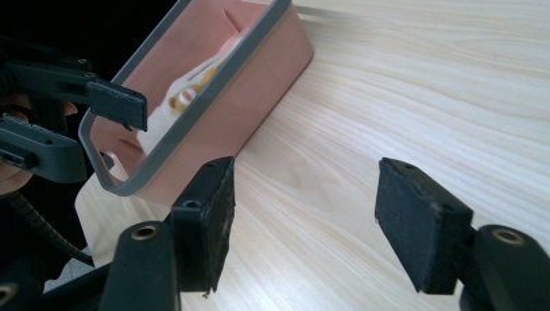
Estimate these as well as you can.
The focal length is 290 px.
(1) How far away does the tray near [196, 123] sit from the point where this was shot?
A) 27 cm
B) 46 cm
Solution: A) 27 cm
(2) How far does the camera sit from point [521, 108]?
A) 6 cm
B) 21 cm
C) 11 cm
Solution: B) 21 cm
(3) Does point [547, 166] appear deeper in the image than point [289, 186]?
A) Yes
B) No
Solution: B) No
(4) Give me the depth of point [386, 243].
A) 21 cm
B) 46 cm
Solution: A) 21 cm
